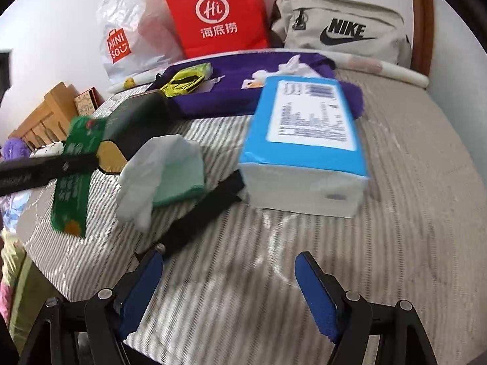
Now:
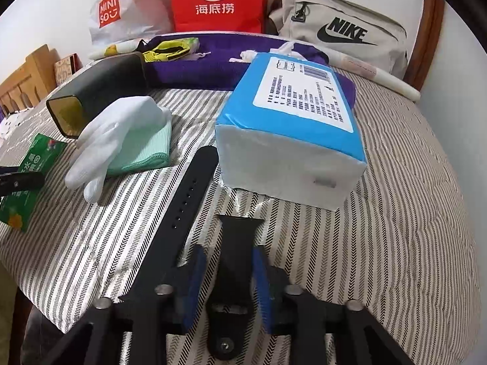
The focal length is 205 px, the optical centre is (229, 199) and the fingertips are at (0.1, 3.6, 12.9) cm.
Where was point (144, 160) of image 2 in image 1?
[184, 192]
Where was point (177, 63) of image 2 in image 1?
[195, 95]
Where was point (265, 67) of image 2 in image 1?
[274, 95]
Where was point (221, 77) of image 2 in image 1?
[238, 103]
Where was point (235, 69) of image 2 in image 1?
[248, 97]
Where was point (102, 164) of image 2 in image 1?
[147, 200]
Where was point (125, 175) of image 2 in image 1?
[168, 206]
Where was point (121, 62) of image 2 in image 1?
[144, 103]
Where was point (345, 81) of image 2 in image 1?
[350, 88]
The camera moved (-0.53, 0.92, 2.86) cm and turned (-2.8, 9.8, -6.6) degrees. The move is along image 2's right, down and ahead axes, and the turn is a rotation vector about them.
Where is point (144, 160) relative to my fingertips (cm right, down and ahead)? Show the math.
Match in image 1: (184, 192)
Lens distortion: too large to triangulate
Depth by eye ≈ 15.2 cm
Right of the camera ≈ -6.8 cm
Down from the camera ≈ -3.1 cm
From the fingertips = (right, down, depth) - fingertips = (-6.8, -3.1, 15.2) - (0.1, 3.6, 12.9) = (-6.9, -6.7, 2.3) cm
Would closing now pinch that exact spot? no
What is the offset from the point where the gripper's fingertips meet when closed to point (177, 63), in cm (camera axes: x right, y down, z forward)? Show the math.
Match in image 1: (195, 95)
Lens distortion: too large to triangulate
Depth by eye ≈ 21.1 cm
Right of the camera ≈ -6.5 cm
Down from the camera ≈ -17.2 cm
From the fingertips = (right, down, depth) - fingertips = (-6.5, -17.2, 21.1) - (0.1, 3.6, 12.9) = (-6.6, -20.8, 8.2) cm
Would closing now pinch that exact spot? no
